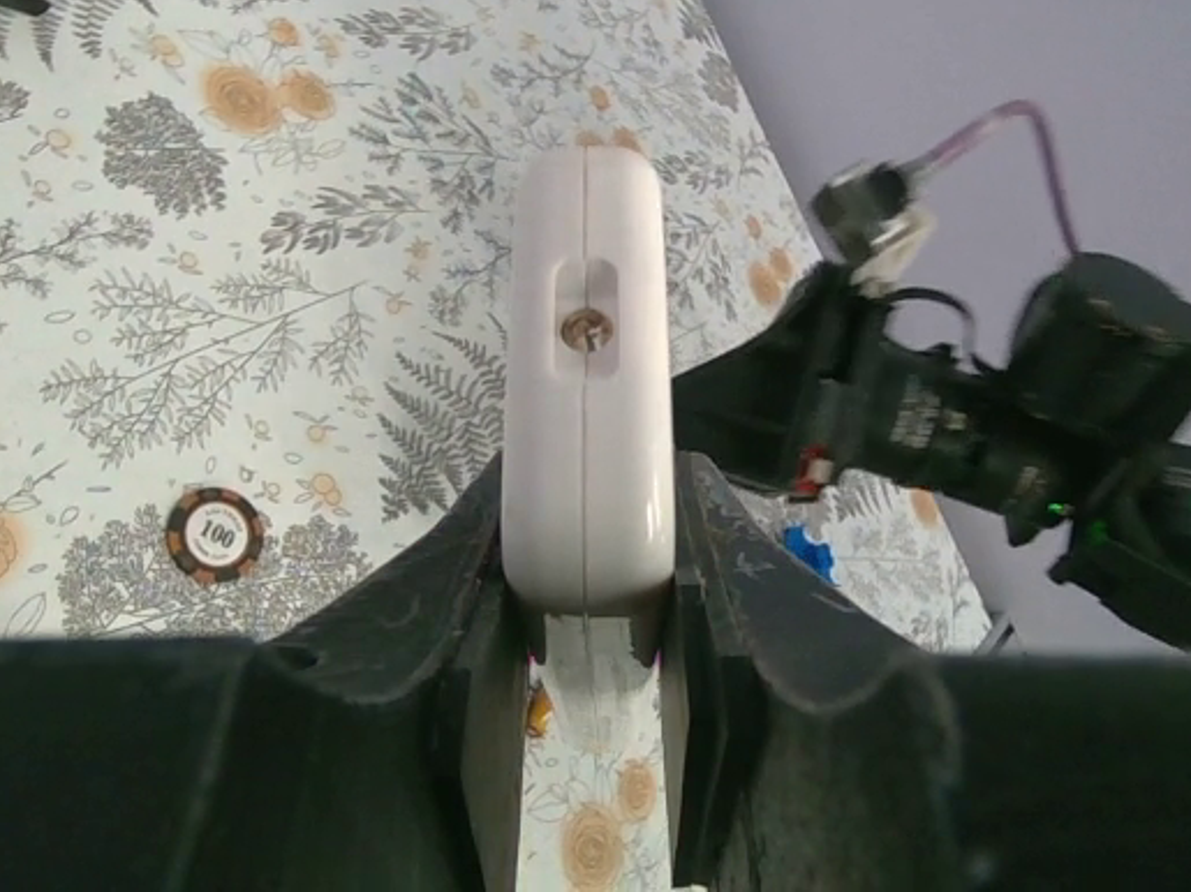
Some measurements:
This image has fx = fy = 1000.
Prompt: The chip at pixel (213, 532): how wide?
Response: 4.1 centimetres

